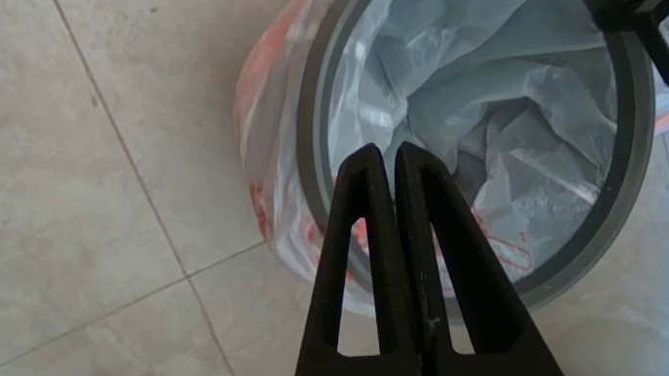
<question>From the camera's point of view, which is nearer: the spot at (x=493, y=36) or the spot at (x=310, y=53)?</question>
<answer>The spot at (x=310, y=53) is in front.</answer>
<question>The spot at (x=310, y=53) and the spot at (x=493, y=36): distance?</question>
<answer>Somewhere around 18.3cm.</answer>
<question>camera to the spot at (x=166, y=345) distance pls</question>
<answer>About 65.3cm from the camera.</answer>
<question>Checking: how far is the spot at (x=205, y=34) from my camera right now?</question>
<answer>It's roughly 61.4cm from the lens.</answer>
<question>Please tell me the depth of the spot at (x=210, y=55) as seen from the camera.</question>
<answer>That's 61.9cm.</answer>
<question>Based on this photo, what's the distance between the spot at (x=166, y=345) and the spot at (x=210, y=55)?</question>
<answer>Looks like 29.7cm.</answer>
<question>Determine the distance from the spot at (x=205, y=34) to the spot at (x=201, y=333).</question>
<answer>It's about 30.4cm.</answer>
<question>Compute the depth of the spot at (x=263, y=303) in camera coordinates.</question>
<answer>Its depth is about 67.6cm.</answer>
